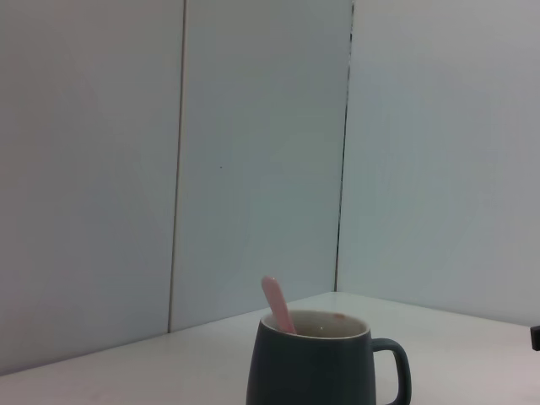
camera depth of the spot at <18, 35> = 46.3cm.
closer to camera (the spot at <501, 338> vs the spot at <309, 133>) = The spot at <501, 338>.
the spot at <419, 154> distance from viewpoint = 86.2cm.
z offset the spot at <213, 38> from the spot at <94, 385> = 18.3cm.
